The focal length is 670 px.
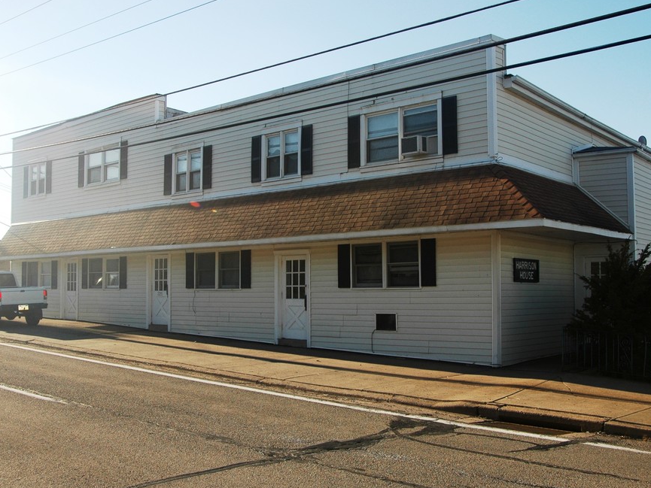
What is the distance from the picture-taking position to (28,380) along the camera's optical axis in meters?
11.5

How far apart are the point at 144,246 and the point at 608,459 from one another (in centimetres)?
1537

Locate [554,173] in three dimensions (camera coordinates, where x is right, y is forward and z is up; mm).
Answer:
(5692, 16610, 1760)

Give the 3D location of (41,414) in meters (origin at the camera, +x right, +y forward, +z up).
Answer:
(-3.79, 8.87, -2.28)

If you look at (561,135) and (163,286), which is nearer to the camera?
(561,135)

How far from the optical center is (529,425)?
9.07 metres

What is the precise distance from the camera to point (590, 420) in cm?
867

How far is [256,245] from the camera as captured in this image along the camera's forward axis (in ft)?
56.4

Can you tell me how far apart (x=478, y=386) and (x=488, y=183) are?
4400 millimetres

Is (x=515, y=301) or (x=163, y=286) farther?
(x=163, y=286)

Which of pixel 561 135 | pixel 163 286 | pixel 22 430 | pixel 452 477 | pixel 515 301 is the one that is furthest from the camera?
pixel 163 286

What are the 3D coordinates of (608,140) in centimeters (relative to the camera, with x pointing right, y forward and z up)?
(831, 1961, 303)

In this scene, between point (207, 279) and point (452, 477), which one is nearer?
point (452, 477)

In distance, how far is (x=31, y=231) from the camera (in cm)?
2617

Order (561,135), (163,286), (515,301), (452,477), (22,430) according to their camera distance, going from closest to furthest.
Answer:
1. (452,477)
2. (22,430)
3. (515,301)
4. (561,135)
5. (163,286)

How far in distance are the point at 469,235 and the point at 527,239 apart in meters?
1.59

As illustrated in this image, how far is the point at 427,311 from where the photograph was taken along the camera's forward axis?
14.5 m

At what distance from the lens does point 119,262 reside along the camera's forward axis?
72.4 feet

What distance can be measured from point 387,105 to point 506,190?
410 centimetres

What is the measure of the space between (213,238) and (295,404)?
8.77 meters

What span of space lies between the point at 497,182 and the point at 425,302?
9.93 ft

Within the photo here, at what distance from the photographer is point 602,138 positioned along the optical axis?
19200mm

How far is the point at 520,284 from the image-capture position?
14400mm
